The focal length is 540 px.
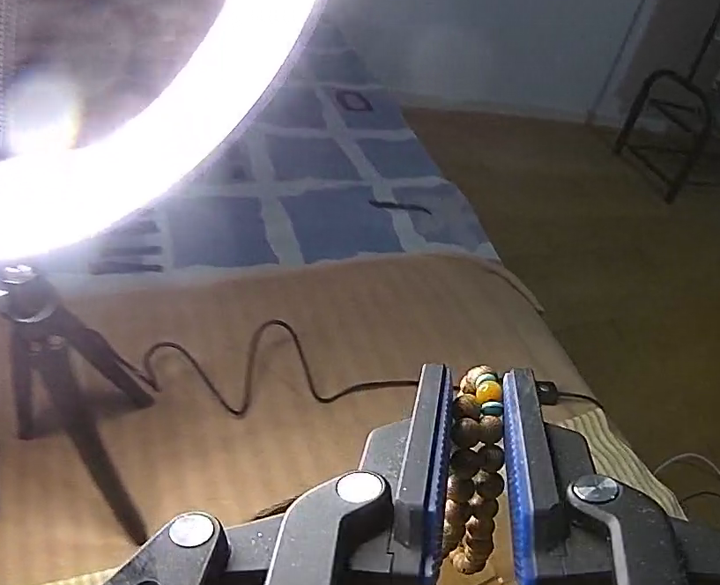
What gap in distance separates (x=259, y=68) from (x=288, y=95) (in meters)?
0.71

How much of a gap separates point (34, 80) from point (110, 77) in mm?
32

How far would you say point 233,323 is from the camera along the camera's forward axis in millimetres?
479

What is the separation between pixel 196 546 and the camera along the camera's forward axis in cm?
7.3

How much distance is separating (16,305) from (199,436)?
0.19 metres

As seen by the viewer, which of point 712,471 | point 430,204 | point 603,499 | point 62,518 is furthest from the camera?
point 712,471

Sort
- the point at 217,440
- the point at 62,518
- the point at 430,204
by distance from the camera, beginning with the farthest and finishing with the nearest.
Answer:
the point at 430,204 > the point at 217,440 > the point at 62,518

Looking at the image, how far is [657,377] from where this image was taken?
95.8 cm

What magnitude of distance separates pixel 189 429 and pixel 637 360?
903 millimetres

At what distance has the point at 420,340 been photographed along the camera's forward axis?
0.50 m

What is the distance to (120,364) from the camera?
13.86 inches

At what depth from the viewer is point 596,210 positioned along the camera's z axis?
1.41m

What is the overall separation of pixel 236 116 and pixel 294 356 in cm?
27.6

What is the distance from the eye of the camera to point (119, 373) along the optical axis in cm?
35.8

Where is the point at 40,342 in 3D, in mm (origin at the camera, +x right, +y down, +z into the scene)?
(-172, 29, 253)

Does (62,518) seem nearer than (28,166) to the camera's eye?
No

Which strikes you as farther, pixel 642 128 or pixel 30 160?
pixel 642 128

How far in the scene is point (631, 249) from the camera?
128.5 cm

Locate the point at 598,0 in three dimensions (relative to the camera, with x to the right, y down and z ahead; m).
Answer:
(0.783, -1.003, 1.530)

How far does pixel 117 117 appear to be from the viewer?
0.649 feet

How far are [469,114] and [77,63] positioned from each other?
5.581 feet

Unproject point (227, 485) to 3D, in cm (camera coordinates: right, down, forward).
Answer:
(-9.9, 13.8, 36.8)
